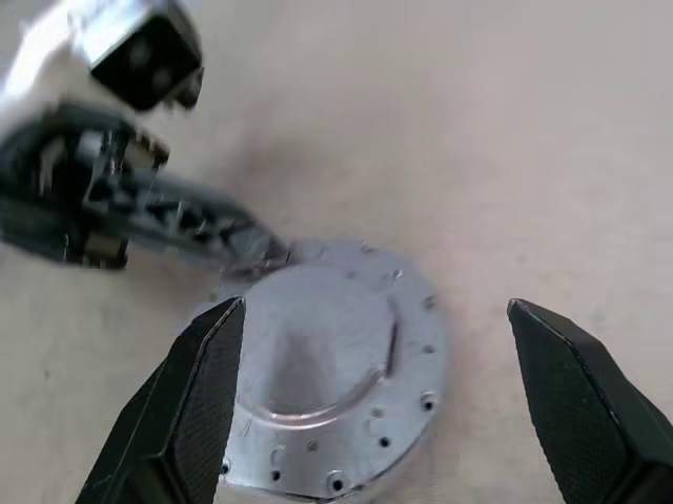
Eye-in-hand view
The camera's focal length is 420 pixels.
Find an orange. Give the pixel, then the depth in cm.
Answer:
The camera can't see the orange from here.
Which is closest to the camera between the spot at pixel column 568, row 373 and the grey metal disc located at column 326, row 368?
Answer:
The spot at pixel column 568, row 373.
